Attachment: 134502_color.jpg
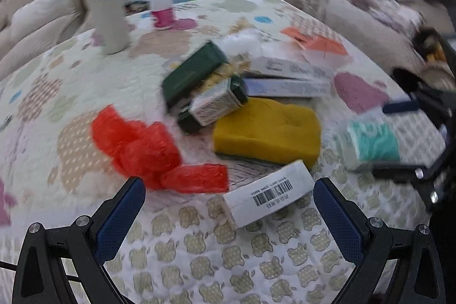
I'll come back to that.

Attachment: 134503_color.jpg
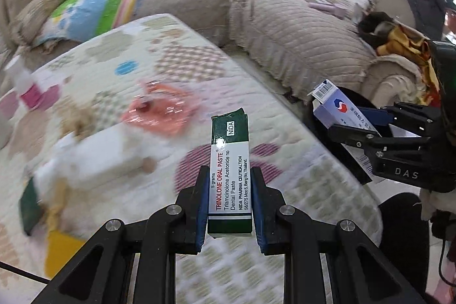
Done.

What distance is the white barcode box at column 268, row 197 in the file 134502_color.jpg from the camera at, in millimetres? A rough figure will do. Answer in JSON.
{"result_mm": 136}
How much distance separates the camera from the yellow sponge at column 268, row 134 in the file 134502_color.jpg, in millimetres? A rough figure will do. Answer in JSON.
{"result_mm": 172}
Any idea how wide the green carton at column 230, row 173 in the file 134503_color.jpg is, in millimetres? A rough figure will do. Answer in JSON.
{"result_mm": 23}
